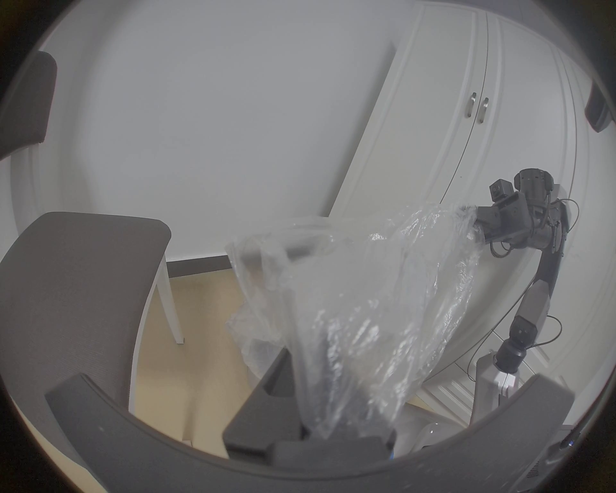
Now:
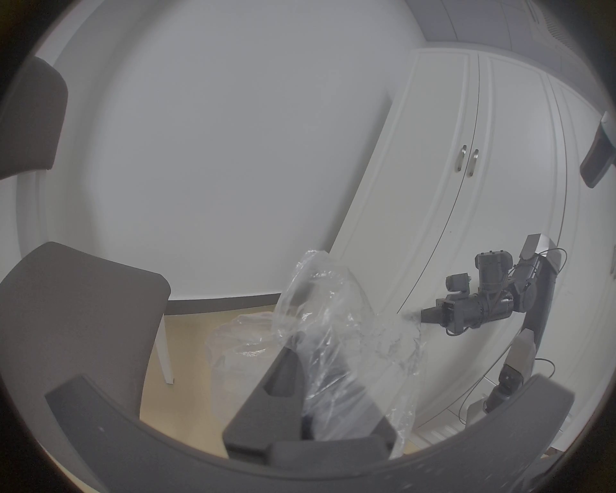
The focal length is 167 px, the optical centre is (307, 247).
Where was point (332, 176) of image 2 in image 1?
[335, 124]
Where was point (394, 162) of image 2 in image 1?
[401, 108]
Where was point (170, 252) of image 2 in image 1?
[171, 210]
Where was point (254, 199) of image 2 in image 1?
[254, 148]
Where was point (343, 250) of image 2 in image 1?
[349, 198]
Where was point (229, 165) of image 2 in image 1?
[225, 114]
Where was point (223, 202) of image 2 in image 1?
[222, 153]
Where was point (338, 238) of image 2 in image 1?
[343, 186]
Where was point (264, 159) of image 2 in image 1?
[263, 106]
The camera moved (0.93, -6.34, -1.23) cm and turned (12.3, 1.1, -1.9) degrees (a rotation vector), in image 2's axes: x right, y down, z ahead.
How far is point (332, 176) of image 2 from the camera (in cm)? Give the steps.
Match in image 1: (335, 124)
Lens distortion: too large to triangulate
Depth by eye: about 86.1 cm
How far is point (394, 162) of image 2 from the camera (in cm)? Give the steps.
Match in image 1: (401, 108)
Lens distortion: too large to triangulate
Depth by eye: about 60.1 cm
